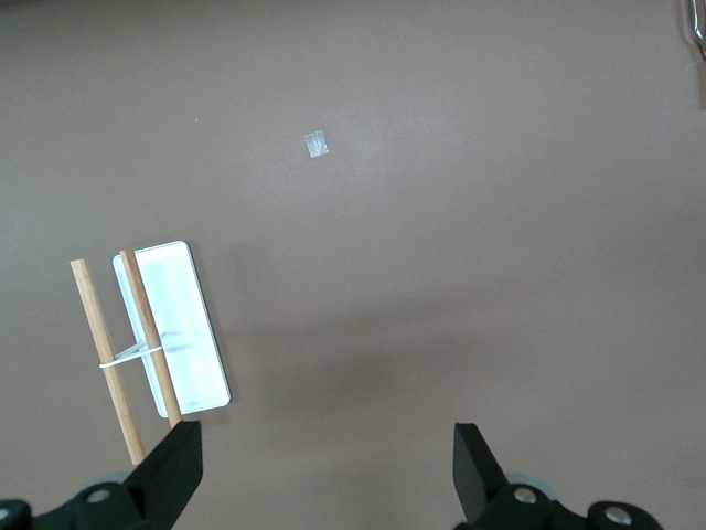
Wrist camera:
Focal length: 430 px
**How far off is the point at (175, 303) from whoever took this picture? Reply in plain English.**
Its depth is about 580 millimeters.

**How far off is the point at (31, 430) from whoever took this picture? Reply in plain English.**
Its depth is about 616 millimeters.

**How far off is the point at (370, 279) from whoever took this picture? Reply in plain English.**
Its depth is about 578 millimeters.

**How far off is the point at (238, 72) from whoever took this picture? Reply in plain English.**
Its depth is about 547 millimeters.

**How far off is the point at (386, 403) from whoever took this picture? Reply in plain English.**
Its depth is about 601 millimeters.

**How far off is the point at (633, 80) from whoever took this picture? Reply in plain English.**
Its depth is about 539 millimeters.

